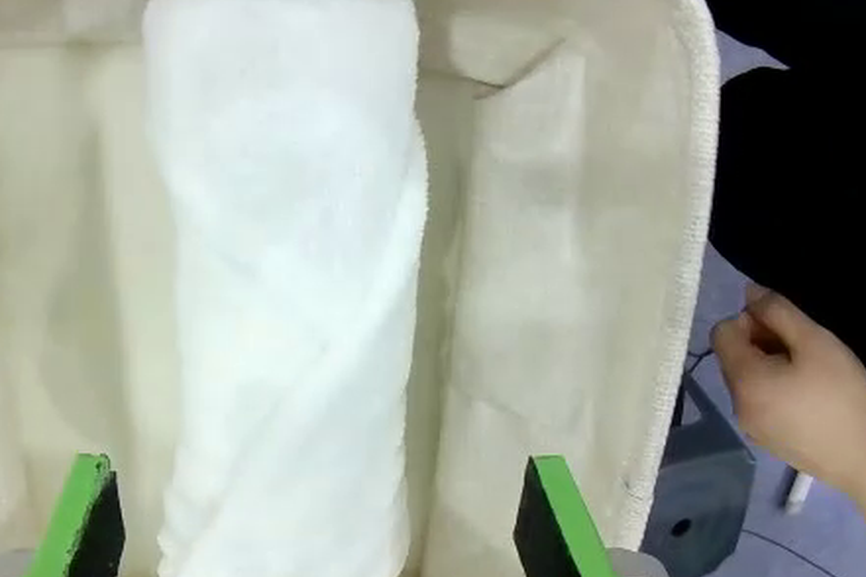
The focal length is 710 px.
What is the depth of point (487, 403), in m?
0.27
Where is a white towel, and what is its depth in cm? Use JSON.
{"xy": [285, 289], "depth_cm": 18.6}
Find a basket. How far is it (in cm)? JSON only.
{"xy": [686, 212], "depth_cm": 16.4}
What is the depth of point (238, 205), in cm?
17.8
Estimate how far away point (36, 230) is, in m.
0.25
